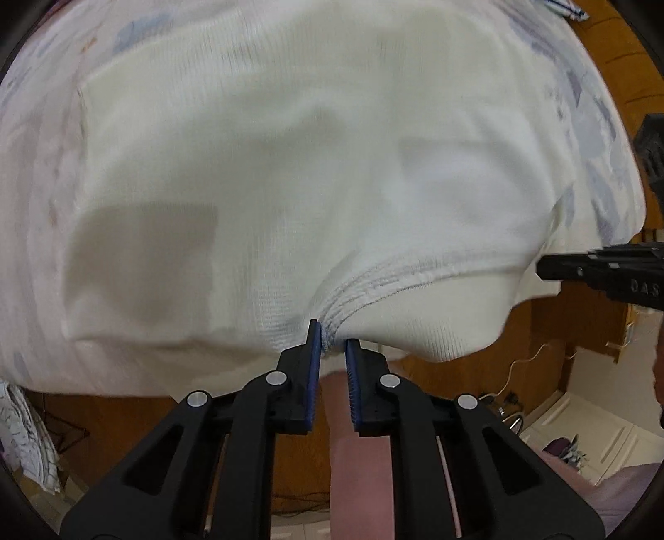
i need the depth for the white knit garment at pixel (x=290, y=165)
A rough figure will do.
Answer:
approximately 14 cm
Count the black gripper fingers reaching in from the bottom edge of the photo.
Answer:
There are two black gripper fingers.
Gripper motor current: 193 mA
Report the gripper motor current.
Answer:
The gripper motor current is 193 mA.
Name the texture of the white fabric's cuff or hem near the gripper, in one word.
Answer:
Ribbed
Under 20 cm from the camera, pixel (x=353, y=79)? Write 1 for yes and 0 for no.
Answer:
1
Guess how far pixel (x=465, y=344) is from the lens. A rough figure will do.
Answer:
approximately 10 cm
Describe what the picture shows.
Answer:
A black two-fingered gripper is at the edge of a white knit garment lying on a pale patterned surface, with a brown wooden floor below.
